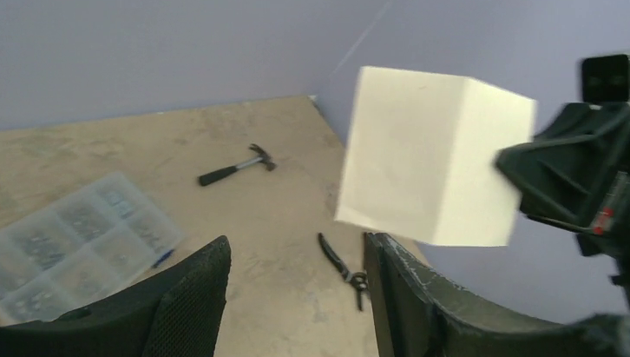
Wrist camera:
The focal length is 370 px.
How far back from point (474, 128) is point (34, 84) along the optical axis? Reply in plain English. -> The depth of point (34, 84) exceeds that of point (474, 128) by 0.259 meters.
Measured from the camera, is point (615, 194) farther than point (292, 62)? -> no
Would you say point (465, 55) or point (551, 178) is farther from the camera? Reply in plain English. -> Between point (465, 55) and point (551, 178), the greater distance from the camera belongs to point (465, 55).
